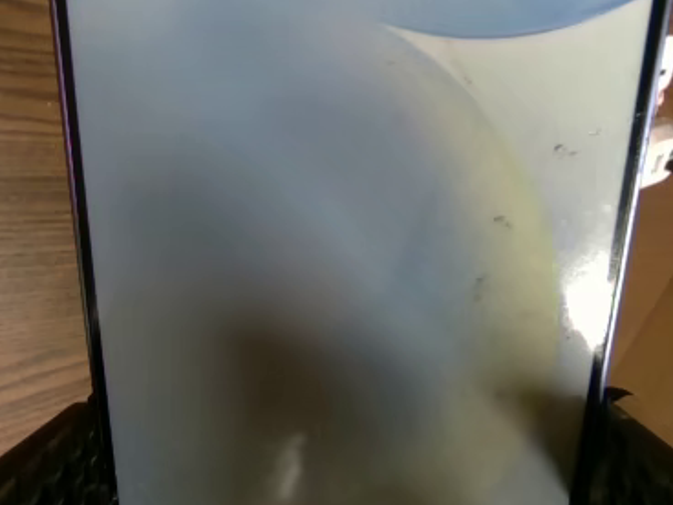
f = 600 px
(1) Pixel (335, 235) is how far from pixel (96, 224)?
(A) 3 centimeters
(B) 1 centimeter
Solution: (A)
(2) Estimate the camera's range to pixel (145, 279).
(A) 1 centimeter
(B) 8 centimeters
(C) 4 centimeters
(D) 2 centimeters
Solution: (B)
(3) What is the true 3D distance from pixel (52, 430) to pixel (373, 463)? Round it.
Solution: 4 centimeters
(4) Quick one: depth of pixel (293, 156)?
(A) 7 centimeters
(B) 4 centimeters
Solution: (A)
